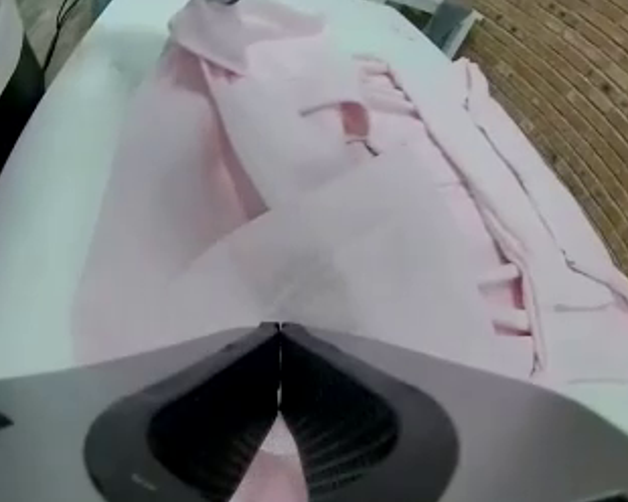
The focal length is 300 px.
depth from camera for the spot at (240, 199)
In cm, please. 18.9 centimeters
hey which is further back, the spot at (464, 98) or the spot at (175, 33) the spot at (464, 98)
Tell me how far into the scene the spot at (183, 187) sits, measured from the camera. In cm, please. 17.9 centimeters
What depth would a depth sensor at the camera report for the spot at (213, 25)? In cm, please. 19.9 centimeters
